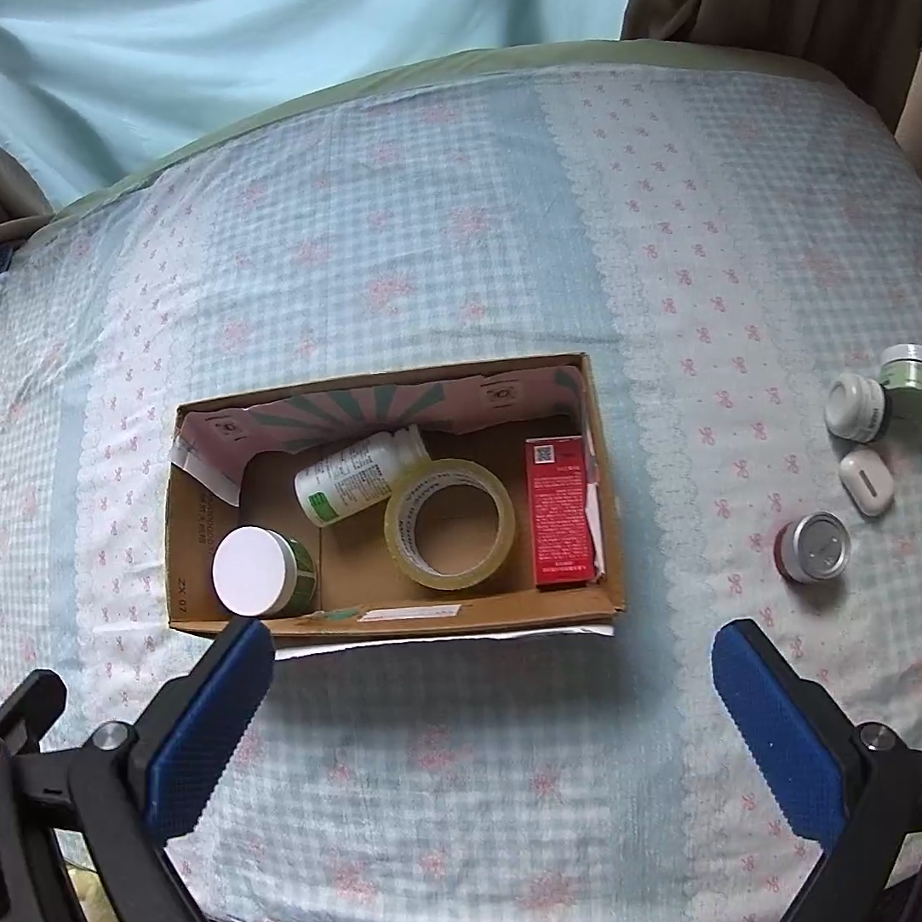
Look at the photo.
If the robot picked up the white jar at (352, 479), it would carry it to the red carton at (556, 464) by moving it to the right in the frame.
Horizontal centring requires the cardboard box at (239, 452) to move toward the right.
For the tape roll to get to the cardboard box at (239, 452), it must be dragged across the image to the left.
